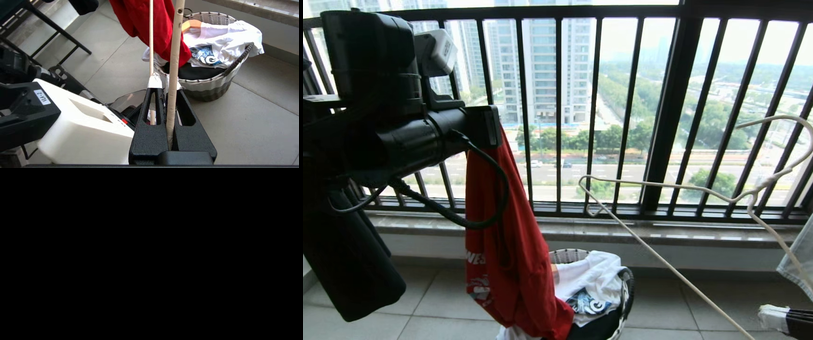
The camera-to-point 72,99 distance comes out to 31 cm.
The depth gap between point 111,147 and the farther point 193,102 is 61 cm.
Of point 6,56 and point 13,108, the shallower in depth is point 13,108.
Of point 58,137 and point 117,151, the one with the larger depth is point 117,151.
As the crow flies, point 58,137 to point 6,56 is 38 cm.
